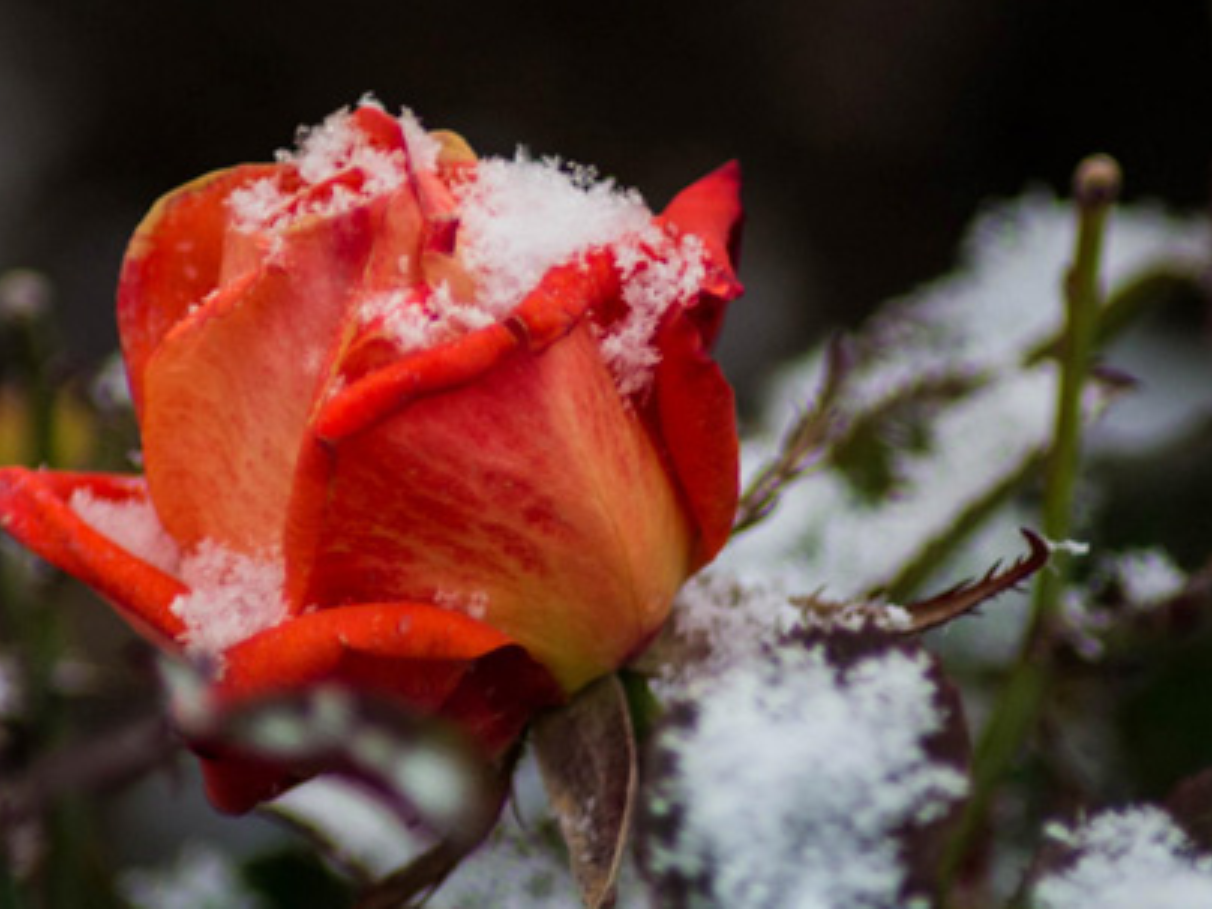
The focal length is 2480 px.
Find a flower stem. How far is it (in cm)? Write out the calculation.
Position in the image: (1051, 511)
Edge pixels: (943, 889), (1111, 163)
Span in pixels = √((1111 − 943)² + (889 − 163)²) = 745 px
Real span ≈ 6.8 cm
Distance = focal length × real span ÷ span in pixels = 2480 × 6.8 ÷ 745 = 22.6 cm
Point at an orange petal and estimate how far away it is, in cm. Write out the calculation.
Position in the image: (496, 505)
Edge pixels: (301, 466), (688, 544)
Span in pixels = √((688 − 301)² + (544 − 466)²) = 395 px
Real span ≈ 3.2 cm
Distance = focal length × real span ÷ span in pixels = 2480 × 3.2 ÷ 395 = 20.1 cm
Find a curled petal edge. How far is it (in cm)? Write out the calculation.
Position in the image: (385, 670)
Edge pixels: (199, 745), (532, 658)
Span in pixels = √((532 − 199)² + (745 − 658)²) = 344 px
Real span ≈ 2.7 cm
Distance = focal length × real span ÷ span in pixels = 2480 × 2.7 ÷ 344 = 19.5 cm
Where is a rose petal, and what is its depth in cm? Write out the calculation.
Position in the image: (694, 367)
Edge pixels: (697, 565), (709, 175)
Span in pixels = √((709 − 697)² + (565 − 175)²) = 390 px
Real span ≈ 3.2 cm
Distance = focal length × real span ÷ span in pixels = 2480 × 3.2 ÷ 390 = 20.3 cm
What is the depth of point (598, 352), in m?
0.203
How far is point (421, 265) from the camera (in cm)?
19.8
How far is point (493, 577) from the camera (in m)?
0.203
